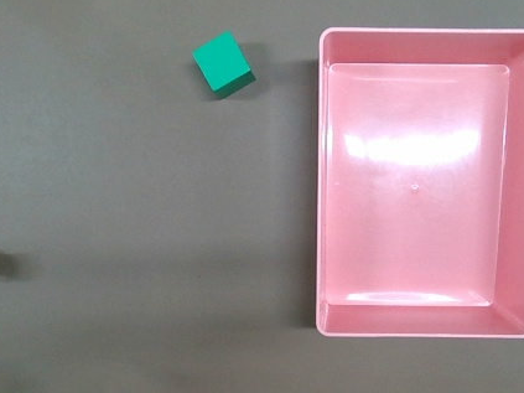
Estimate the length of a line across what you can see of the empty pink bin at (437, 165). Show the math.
Actual size ≈ 32.5 cm
Edges: (435, 336), (439, 30)
Size in the image = sqrt((439 - 435)^2 + (336 - 30)^2) = 306 px
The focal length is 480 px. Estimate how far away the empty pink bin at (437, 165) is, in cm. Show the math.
Distance = focal length * actual size / size in the image = 480 * 32.5 / 306 = 51.0 cm
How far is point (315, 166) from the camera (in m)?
0.598
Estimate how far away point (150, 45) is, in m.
0.576
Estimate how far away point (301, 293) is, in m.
0.627
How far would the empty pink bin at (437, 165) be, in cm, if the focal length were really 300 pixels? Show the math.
Distance = focal length * actual size / size in the image = 300 * 32.5 / 306 = 31.9 cm
